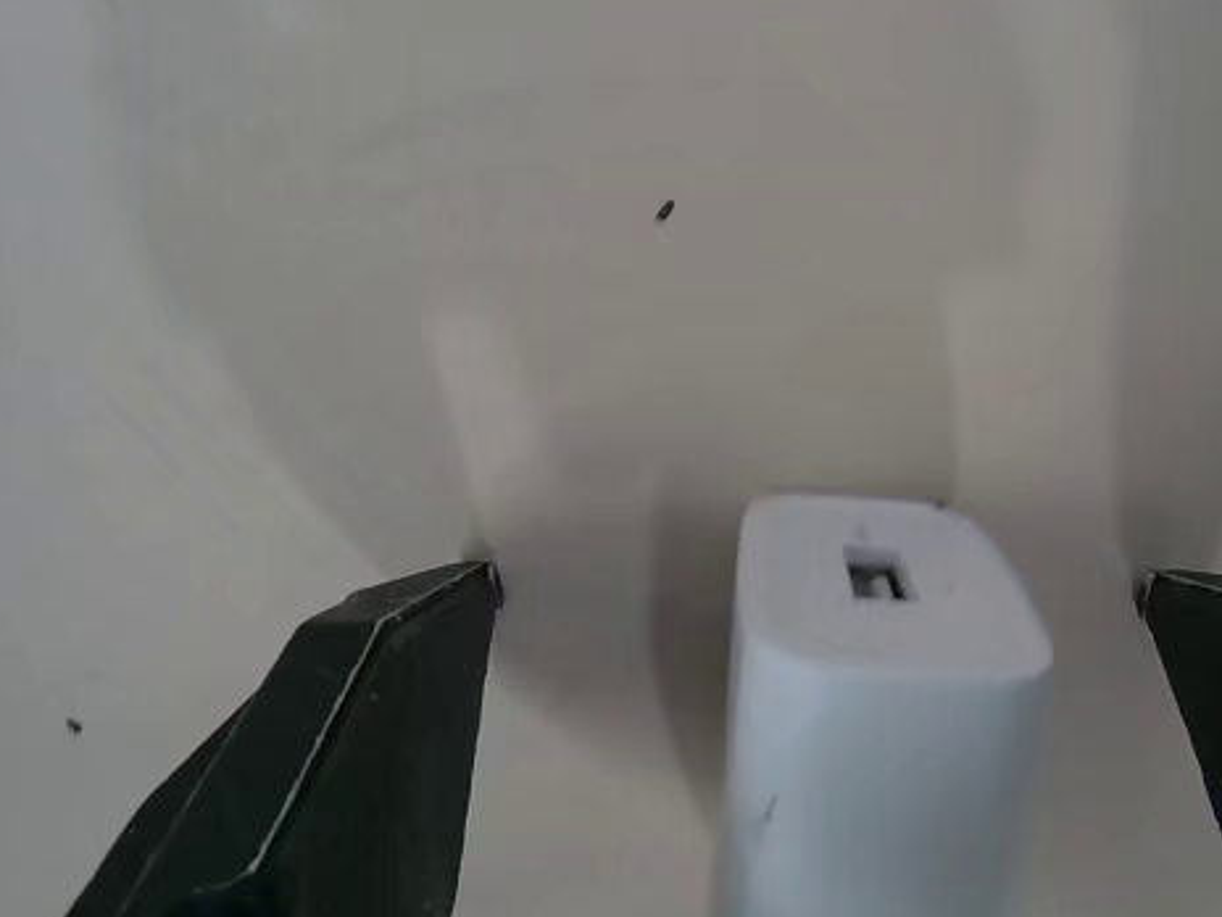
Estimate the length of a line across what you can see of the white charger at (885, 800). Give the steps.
Actual size ≈ 2.2 cm
Edges: (728, 790), (1020, 809)
Size in the image = sqrt((1020 - 728)^2 + (809 - 790)^2) = 293 px
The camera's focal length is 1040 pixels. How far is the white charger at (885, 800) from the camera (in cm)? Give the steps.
Distance = focal length * actual size / size in the image = 1040 * 2.2 / 293 = 7.8 cm
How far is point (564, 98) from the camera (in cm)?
9.1
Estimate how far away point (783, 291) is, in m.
0.097
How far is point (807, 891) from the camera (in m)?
0.075
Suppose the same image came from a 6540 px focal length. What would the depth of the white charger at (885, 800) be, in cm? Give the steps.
Distance = focal length * actual size / size in the image = 6540 * 2.2 / 293 = 49.1 cm
